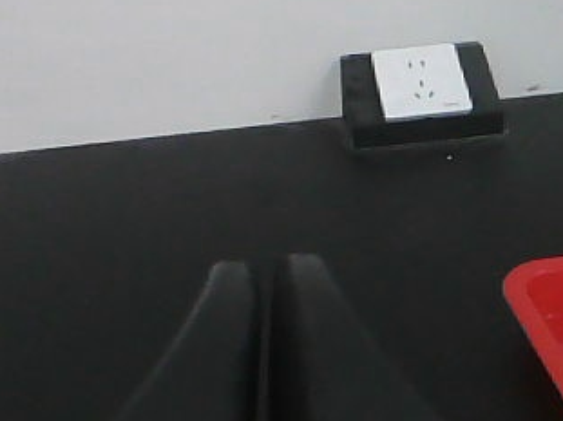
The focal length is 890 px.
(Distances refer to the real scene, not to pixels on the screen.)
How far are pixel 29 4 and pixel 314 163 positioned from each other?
0.323 m

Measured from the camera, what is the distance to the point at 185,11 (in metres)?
0.882

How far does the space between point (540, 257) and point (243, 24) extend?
389 millimetres

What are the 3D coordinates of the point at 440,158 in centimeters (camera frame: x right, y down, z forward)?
(14.7, -4.9, 83.0)

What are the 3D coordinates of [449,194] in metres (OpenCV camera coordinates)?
(0.143, -0.014, 0.766)

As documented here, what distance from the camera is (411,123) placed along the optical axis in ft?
2.796

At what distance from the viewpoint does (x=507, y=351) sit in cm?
56.9

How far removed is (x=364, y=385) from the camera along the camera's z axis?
0.089m

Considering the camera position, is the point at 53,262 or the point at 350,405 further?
the point at 53,262

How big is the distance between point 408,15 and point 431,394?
473 millimetres

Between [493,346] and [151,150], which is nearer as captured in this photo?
[493,346]

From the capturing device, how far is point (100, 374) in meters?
0.595

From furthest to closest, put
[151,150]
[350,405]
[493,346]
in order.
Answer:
[151,150] → [493,346] → [350,405]

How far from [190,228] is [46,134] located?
0.868 feet

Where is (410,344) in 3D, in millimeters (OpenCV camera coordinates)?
(81, 83, 584)

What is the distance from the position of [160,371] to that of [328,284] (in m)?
0.026

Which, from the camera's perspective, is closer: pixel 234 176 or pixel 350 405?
pixel 350 405

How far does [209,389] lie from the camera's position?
87 mm

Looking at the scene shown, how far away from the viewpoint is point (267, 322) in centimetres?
60.5

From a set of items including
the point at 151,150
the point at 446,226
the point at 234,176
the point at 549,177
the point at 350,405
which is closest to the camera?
the point at 350,405

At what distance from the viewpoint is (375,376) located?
0.300 ft

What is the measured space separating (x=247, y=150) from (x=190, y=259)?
0.666ft

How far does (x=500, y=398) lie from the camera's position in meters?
0.531
